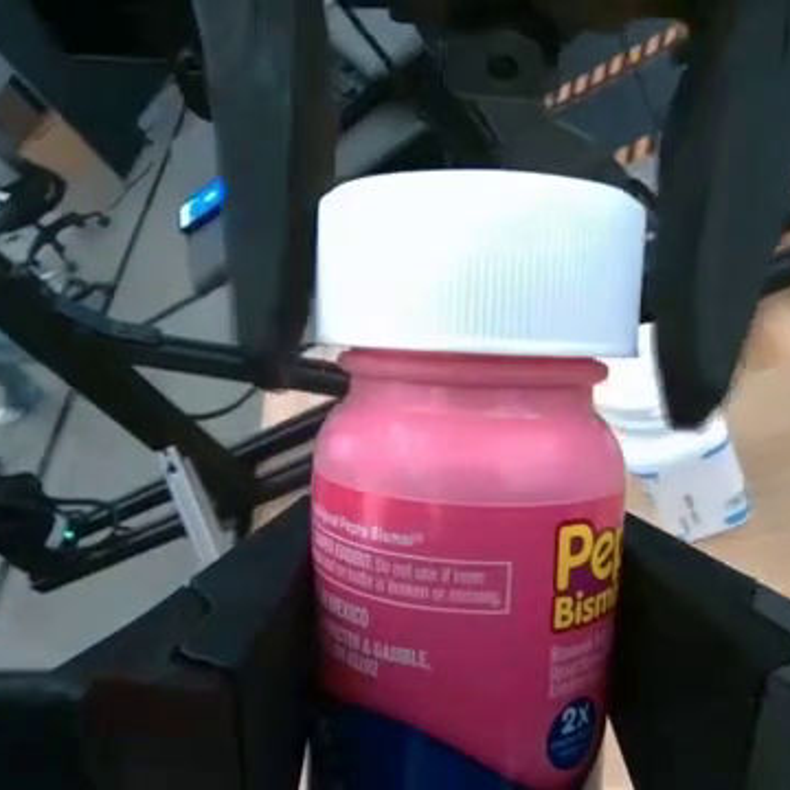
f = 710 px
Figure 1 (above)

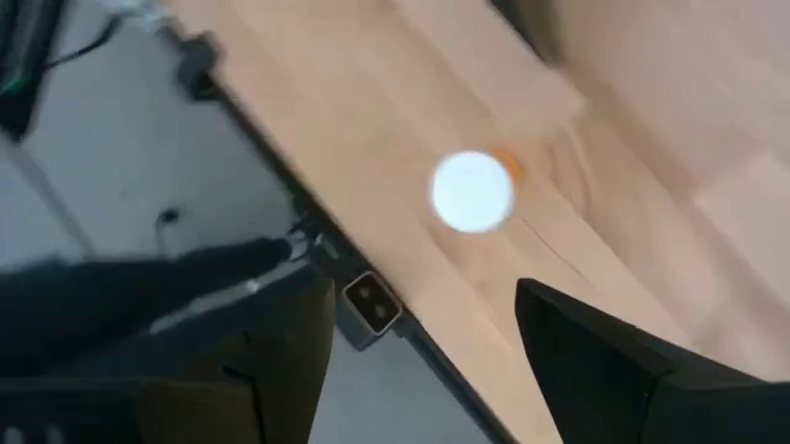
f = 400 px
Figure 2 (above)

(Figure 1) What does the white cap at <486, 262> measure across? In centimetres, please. 1.9
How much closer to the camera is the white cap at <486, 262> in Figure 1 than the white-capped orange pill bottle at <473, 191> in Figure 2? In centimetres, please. 14.2
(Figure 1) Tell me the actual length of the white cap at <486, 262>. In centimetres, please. 3.7
